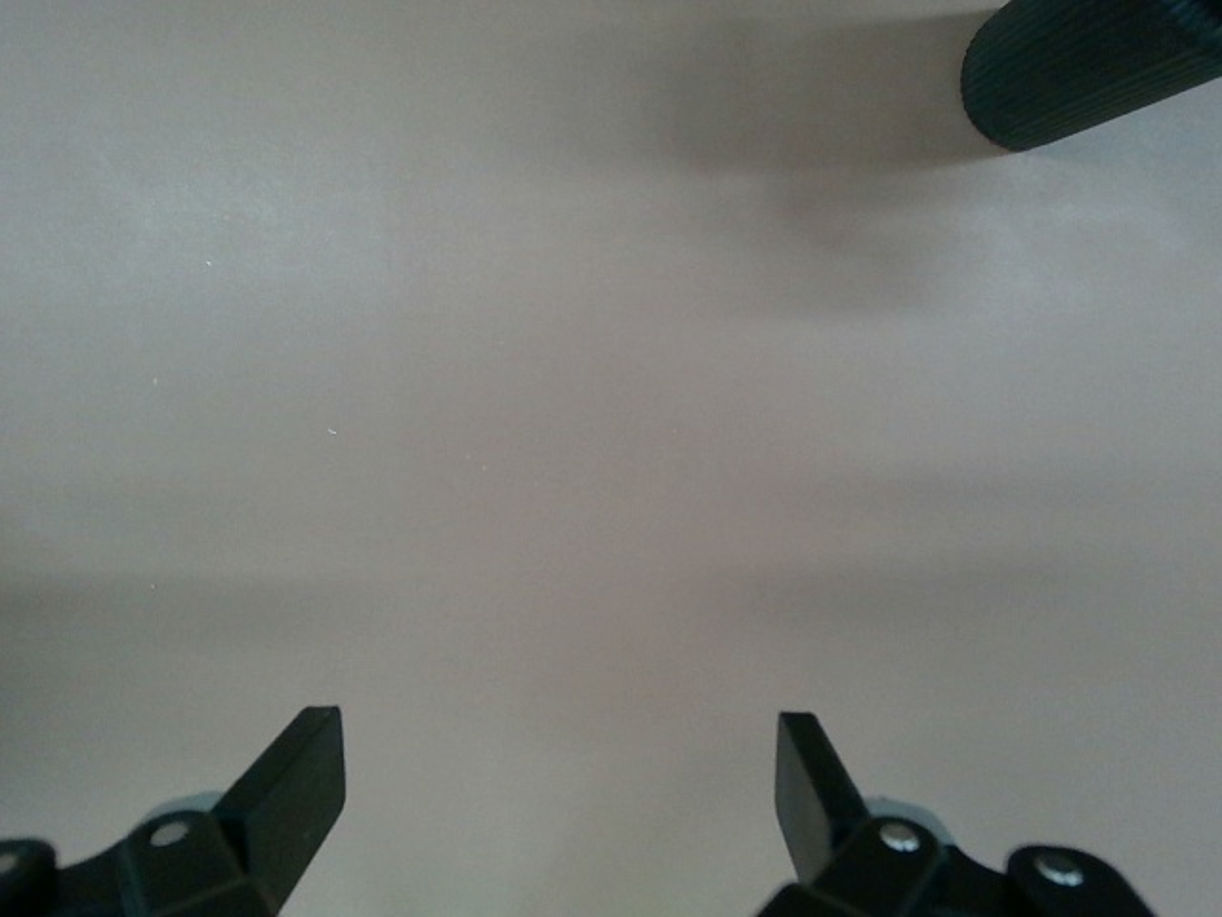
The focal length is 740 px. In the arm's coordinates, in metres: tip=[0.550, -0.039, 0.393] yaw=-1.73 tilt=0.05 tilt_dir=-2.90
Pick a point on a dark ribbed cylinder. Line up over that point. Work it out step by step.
Dark ribbed cylinder: pixel (1089, 79)
Where the gripper would land: (586, 456)
Offset right in the picture ≈ 0.277 m
Offset up in the picture ≈ 0.224 m
Picture right, in the arm's axes = (cos(yaw), sin(yaw)) = (cos(-1.73), sin(-1.73)) = (-0.159, -0.987)
Picture up, in the arm's axes = (-sin(yaw), cos(yaw)) = (0.987, -0.159)
Move = offset right × picture right + offset up × picture up = 0.277 × (-0.159, -0.987) + 0.224 × (0.987, -0.159) = (0.177, -0.309) m
Goal = tip + move = (0.550, -0.039) + (0.177, -0.309) = (0.727, -0.348) m
Distance to move = √(0.177² + (-0.309)²) = 0.356 m
Already lined up (within 0.02 m)? 0.356 ≥ 0.02, so no
